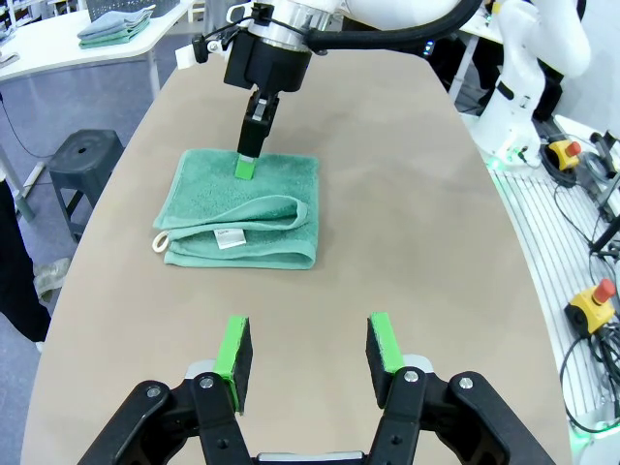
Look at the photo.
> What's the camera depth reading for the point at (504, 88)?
about 68.4 cm
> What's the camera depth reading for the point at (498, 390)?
about 31.9 cm
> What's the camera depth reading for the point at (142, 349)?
about 31.2 cm
